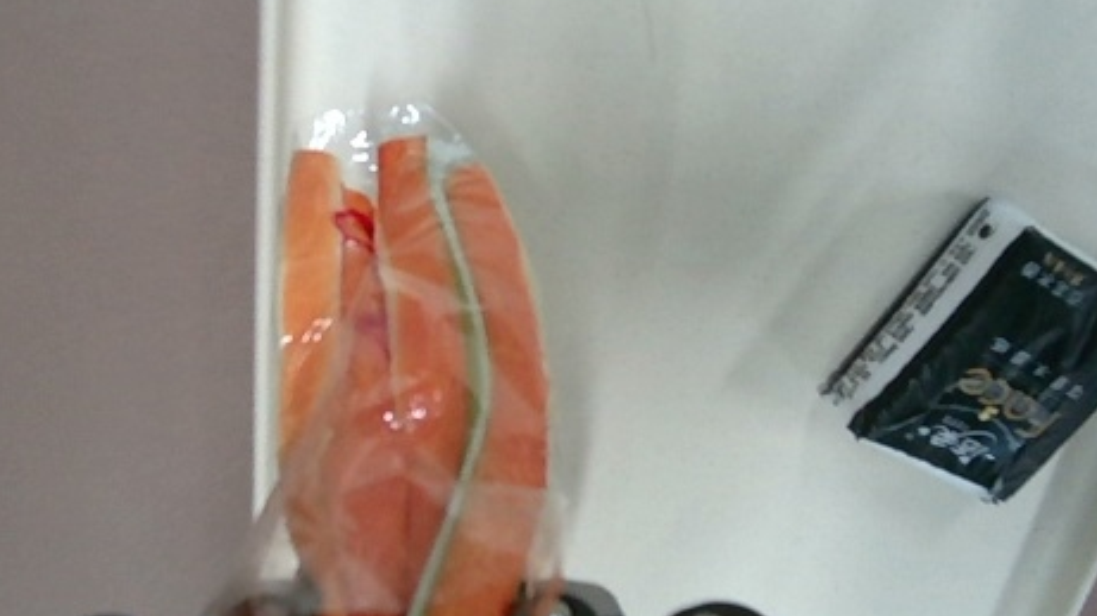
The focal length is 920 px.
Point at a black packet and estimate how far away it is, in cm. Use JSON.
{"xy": [1014, 336], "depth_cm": 23.3}
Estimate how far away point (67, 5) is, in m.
0.232
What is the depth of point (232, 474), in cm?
28.7
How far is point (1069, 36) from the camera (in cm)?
23.3
